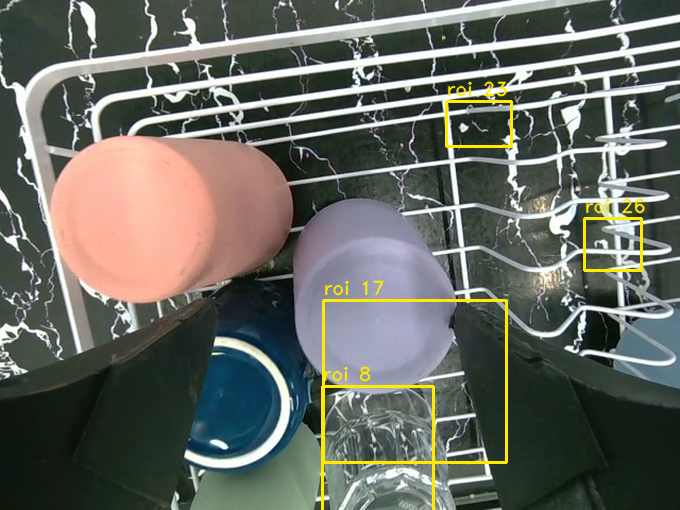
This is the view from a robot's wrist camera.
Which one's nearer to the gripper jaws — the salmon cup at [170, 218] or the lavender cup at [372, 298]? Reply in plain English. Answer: the lavender cup
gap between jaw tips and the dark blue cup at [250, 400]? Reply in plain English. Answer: 86 mm, roughly.
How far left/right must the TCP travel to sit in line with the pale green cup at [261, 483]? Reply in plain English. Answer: About 40 mm to the left.
